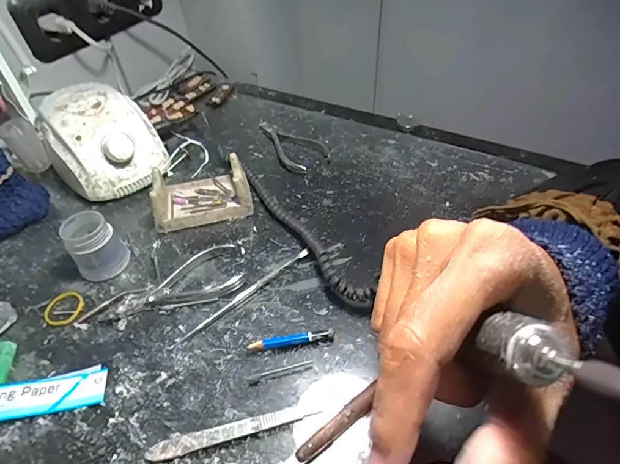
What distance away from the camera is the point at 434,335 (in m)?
0.111

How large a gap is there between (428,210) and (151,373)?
294 mm

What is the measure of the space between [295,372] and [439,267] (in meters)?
0.192

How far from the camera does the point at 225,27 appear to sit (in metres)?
0.630

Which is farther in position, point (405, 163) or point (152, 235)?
point (405, 163)

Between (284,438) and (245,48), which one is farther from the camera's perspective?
(245,48)

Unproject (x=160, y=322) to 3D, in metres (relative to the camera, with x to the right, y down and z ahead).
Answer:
(-0.124, 0.075, 0.324)

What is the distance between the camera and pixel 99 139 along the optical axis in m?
0.407

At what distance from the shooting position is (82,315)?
33.1 centimetres

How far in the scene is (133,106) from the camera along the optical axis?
0.446m

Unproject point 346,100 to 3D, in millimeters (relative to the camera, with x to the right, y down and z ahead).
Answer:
(85, -304, 903)

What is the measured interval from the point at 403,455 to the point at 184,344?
237 millimetres

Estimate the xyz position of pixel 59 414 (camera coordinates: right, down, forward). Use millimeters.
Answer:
(-175, 128, 274)

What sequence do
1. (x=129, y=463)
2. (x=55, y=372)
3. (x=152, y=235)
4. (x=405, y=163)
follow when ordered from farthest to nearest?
(x=405, y=163)
(x=152, y=235)
(x=55, y=372)
(x=129, y=463)

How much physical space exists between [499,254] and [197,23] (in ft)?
2.261

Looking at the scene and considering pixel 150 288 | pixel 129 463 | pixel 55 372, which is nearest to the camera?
pixel 129 463

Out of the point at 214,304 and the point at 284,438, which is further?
the point at 214,304

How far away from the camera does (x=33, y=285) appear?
0.358 m

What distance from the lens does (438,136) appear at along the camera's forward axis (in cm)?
49.8

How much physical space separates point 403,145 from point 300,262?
0.225 meters

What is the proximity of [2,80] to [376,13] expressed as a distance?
1.788 ft

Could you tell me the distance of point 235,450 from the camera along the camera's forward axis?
0.254 meters

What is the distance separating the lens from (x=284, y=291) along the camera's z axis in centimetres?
34.2
